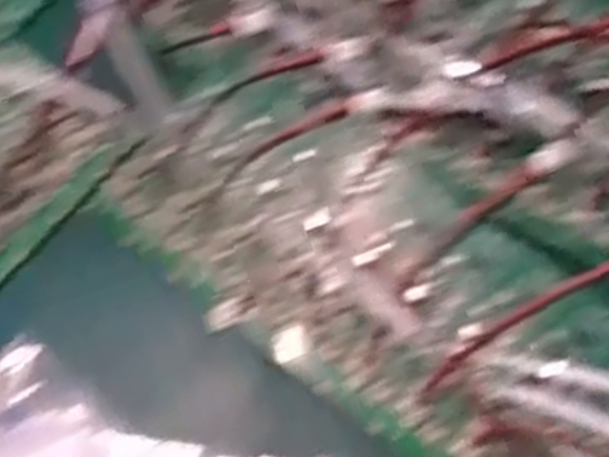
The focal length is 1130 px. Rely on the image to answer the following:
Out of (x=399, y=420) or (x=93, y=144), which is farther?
(x=93, y=144)

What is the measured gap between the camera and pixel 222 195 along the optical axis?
1.330ft

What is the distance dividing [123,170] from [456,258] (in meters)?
0.124

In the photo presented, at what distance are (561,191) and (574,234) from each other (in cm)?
1.6

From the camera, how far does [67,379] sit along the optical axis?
1.250ft

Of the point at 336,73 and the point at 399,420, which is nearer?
the point at 399,420

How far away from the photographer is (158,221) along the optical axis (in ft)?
1.322

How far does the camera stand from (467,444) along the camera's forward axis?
36.6cm

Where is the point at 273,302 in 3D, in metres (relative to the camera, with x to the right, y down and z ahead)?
(-0.011, 0.026, 0.391)

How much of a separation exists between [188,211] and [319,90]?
0.068 meters

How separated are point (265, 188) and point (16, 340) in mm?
102

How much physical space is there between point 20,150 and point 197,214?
0.237 ft

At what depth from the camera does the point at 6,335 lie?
0.386 metres

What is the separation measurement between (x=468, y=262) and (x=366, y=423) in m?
0.069

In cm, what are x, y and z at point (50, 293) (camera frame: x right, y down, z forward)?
(-8.9, 2.3, 39.4)

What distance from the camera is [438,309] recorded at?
39.3 cm

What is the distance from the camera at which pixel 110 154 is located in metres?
0.413

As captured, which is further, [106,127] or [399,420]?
[106,127]

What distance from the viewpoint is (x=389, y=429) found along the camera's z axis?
1.229ft

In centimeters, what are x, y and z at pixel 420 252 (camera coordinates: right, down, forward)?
(4.1, 0.9, 39.9)

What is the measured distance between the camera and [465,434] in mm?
367
